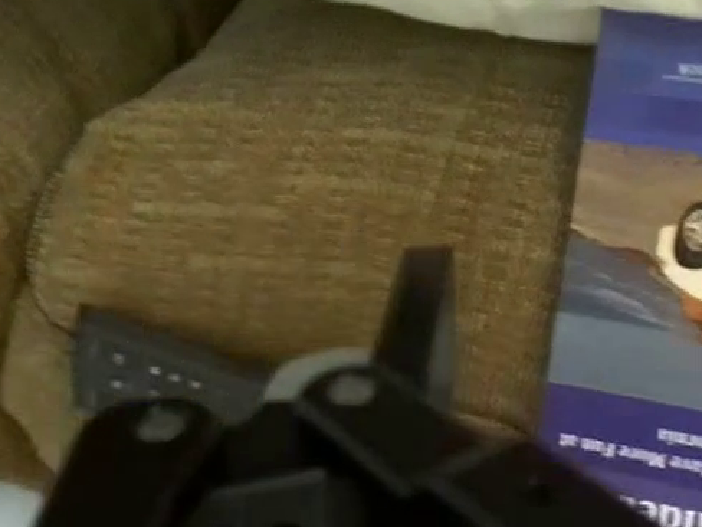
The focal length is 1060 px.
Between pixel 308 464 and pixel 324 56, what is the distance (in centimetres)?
36.2

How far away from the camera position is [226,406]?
439 mm

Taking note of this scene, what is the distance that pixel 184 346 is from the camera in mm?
454

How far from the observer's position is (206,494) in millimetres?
107

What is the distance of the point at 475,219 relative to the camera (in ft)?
1.350

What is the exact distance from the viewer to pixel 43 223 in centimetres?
50.4

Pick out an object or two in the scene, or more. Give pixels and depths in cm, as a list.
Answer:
- couch [327, 159]: 43.7 cm

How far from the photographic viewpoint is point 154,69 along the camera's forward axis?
0.570 meters

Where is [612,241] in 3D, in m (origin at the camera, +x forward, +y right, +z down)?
(0.380, 0.096, -0.008)

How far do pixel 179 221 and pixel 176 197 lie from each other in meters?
0.010

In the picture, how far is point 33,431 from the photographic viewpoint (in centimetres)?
52.8

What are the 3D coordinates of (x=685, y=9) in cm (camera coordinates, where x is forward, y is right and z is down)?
(32.4, 10.7, -8.2)

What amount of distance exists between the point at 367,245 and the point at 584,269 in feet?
0.298

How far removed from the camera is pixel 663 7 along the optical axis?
1.077 ft

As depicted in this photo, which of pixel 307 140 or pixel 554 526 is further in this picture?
pixel 307 140

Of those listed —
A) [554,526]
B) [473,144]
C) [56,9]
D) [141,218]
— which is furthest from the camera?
[56,9]

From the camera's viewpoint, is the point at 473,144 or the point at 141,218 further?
the point at 141,218

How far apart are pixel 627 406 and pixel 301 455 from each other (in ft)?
0.927
